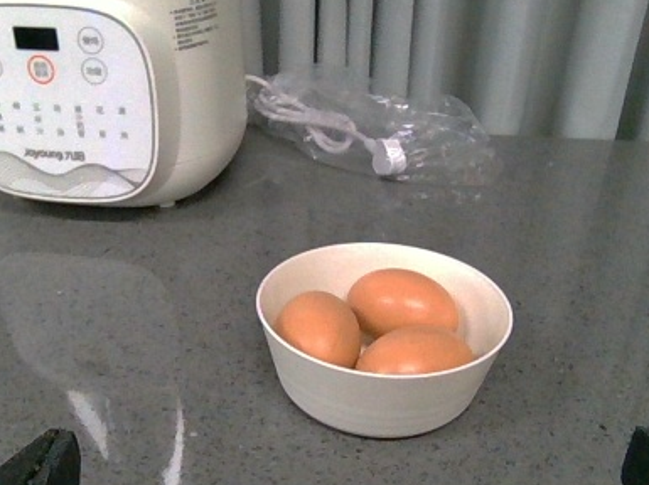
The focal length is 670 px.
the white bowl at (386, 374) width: 105 mm
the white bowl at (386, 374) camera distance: 267 mm
